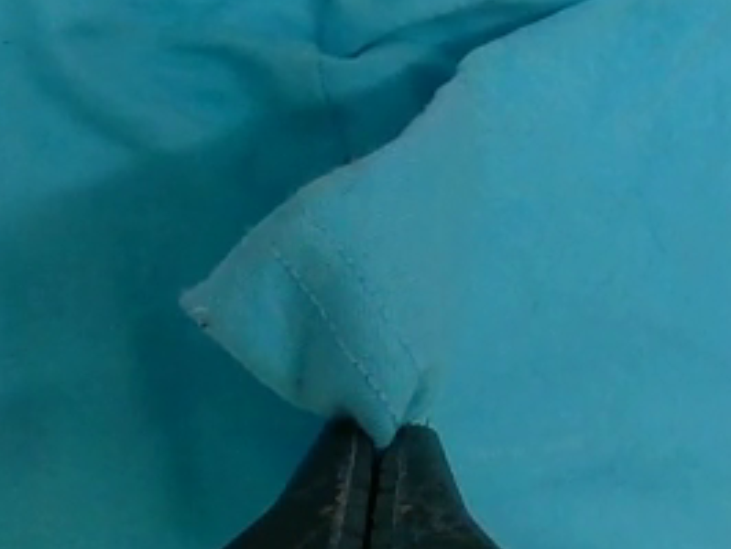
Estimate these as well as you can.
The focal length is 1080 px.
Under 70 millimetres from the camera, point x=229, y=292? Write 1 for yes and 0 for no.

0

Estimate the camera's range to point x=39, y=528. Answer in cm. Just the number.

18.4

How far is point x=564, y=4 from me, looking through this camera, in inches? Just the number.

7.8

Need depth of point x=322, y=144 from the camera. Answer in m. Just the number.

0.193

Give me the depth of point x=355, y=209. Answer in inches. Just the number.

6.2

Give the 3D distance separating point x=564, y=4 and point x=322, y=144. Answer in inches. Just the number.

2.1

